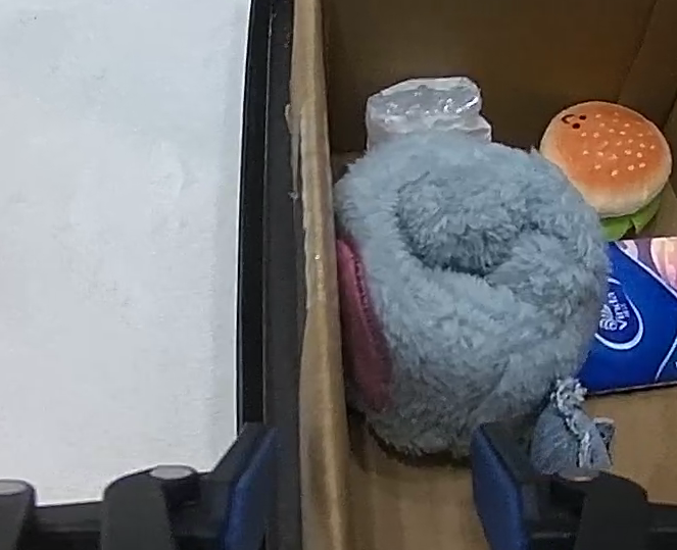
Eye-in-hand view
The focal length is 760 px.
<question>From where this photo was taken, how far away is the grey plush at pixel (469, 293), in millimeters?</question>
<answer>192 millimeters.</answer>
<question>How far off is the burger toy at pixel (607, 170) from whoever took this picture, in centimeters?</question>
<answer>25.2 centimeters.</answer>
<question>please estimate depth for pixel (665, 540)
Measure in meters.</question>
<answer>0.087 meters.</answer>
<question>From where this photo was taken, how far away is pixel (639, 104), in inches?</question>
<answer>11.1 inches.</answer>
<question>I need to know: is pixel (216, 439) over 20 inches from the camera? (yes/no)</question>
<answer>No.</answer>
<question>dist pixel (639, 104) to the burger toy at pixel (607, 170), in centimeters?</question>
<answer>5.1 centimeters.</answer>
